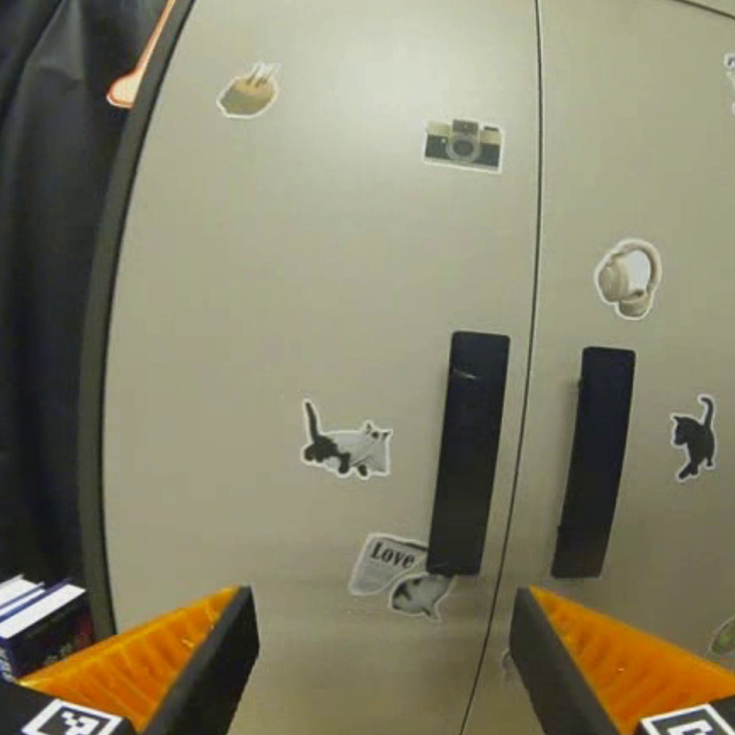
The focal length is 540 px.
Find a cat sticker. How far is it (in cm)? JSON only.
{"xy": [351, 453], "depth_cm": 29.3}
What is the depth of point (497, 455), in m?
0.280
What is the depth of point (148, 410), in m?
0.290
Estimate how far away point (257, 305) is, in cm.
29.1
